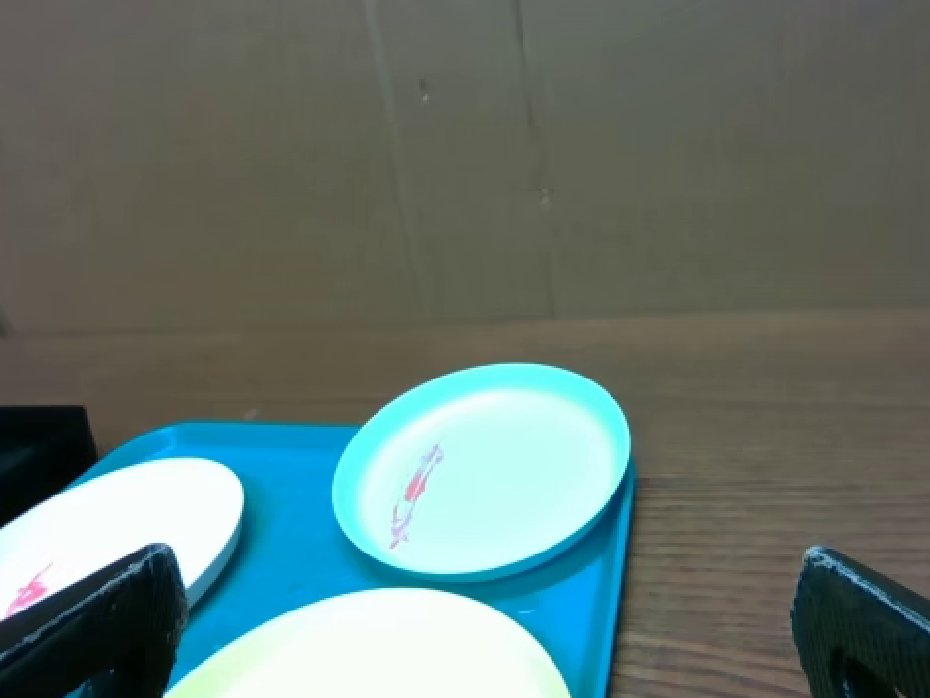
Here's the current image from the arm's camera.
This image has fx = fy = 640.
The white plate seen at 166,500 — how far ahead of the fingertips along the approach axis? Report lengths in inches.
11.2 in
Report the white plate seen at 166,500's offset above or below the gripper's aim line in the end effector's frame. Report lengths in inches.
down by 8.1 in
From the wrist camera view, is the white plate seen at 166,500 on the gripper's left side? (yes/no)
yes
